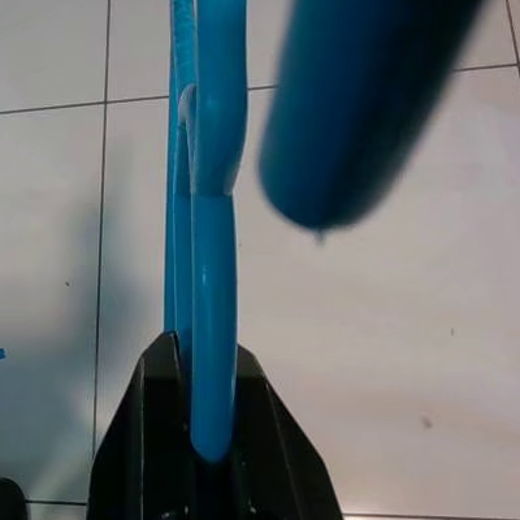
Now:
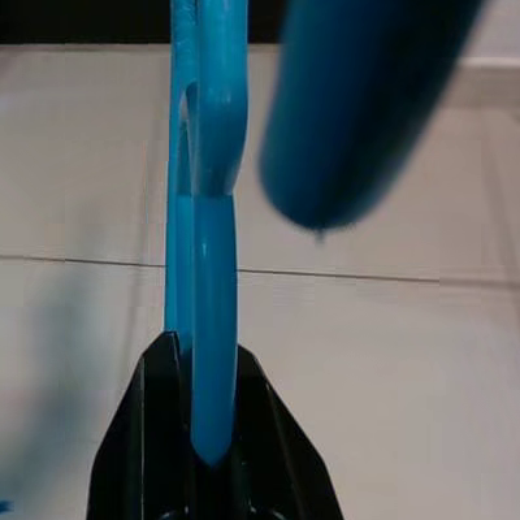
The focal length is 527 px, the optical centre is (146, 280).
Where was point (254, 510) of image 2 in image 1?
on the gripper
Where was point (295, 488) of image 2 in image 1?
on the gripper
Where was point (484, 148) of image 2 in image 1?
out of view
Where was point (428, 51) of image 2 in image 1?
on the gripper
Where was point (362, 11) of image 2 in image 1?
on the gripper
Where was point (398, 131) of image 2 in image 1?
on the gripper
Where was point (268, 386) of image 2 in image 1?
on the gripper
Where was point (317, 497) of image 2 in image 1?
on the gripper
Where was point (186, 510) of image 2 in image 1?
on the gripper
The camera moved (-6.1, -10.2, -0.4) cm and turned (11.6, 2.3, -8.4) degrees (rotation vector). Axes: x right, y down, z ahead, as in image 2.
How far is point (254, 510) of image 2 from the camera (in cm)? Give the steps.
In image 1: it moves with the camera, so can't triangulate
Depth ≈ 6.2 cm
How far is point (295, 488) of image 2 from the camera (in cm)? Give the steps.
In image 1: it moves with the camera, so can't triangulate
Depth ≈ 6.5 cm
